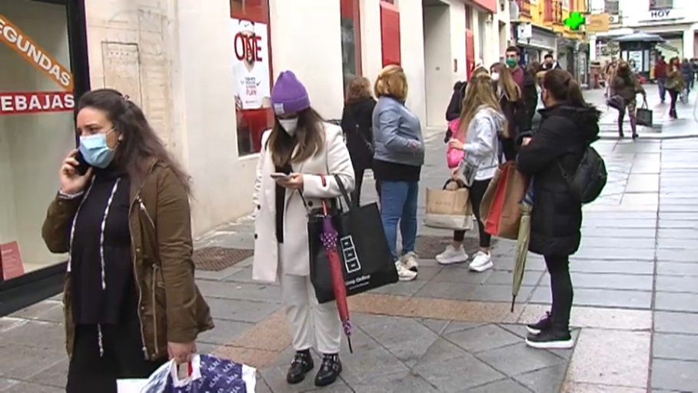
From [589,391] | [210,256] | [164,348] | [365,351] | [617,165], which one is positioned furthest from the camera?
[617,165]

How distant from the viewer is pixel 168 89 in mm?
8672

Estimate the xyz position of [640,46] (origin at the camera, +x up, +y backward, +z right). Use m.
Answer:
(7.65, -39.84, 14.89)

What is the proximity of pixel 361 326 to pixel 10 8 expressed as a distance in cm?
404

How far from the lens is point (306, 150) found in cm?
430

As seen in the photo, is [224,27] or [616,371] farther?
[224,27]

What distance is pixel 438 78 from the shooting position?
22.3 metres

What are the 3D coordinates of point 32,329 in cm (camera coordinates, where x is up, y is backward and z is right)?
(-101, -595, -241)

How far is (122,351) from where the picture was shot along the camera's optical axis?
298cm

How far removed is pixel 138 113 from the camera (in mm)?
3057

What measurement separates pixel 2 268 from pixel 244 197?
12.8 ft

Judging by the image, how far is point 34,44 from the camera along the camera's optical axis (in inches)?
272

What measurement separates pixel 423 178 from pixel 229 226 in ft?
13.7

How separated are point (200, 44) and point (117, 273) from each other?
669cm

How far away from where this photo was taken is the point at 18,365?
5168 mm

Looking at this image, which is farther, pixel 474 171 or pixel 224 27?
pixel 224 27

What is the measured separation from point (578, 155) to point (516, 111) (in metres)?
4.59

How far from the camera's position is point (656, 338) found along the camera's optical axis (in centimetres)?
501

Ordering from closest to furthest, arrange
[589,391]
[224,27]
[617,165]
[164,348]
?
[164,348], [589,391], [224,27], [617,165]

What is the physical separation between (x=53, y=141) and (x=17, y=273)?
4.32 feet

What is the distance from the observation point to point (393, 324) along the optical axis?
18.3 ft

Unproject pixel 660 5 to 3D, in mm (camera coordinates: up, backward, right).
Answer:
(13801, -56531, 22566)
